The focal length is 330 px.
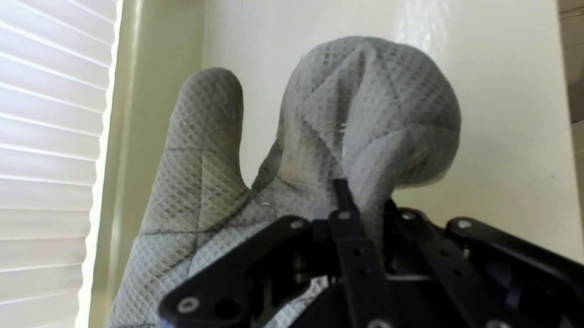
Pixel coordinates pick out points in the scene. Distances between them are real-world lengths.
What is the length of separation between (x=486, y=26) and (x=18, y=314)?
0.39 m

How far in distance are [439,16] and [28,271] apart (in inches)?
14.08

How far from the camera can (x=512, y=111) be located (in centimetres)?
22.0

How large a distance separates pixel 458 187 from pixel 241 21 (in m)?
0.28

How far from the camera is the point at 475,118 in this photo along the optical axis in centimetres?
23.3

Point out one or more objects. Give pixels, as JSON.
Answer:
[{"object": "window blind", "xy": [45, 182]}, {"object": "grey oven mitten", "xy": [200, 150]}]

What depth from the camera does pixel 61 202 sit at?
26.7 cm

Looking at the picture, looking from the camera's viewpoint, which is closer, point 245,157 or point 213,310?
point 213,310

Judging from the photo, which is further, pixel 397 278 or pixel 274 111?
pixel 274 111

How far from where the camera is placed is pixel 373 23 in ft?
0.92

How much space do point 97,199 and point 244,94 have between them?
0.576ft

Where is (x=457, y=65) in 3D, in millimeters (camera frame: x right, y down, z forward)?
(117, -72, 241)

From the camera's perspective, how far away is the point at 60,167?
10.55 inches

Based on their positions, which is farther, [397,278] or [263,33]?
[263,33]

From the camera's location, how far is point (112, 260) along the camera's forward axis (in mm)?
292

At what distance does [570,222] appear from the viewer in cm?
19.8

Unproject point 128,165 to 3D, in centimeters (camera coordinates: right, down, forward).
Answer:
(-15.5, 0.0, 31.2)

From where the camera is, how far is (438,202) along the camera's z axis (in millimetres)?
241
